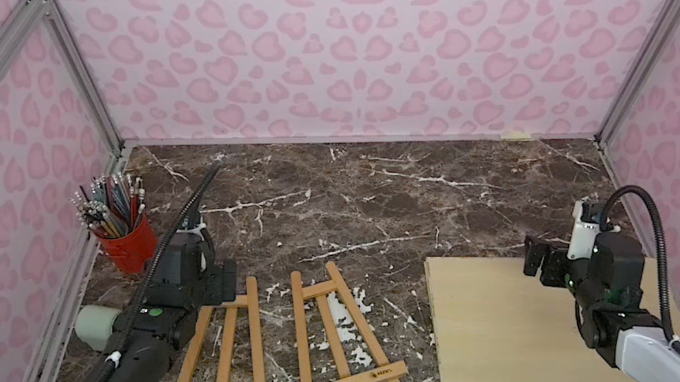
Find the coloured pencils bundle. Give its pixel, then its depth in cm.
(112, 205), 97.1 cm
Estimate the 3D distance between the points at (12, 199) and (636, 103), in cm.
128.8
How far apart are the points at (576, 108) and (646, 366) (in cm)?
77.9
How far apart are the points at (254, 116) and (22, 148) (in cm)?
48.4
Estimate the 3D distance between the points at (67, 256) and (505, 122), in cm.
103.8
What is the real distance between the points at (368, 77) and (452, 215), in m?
0.358
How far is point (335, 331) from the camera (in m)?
0.926
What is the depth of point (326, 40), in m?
1.069
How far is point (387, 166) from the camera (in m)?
1.182
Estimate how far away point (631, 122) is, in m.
1.185
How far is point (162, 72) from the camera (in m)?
1.128
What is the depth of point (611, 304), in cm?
68.7
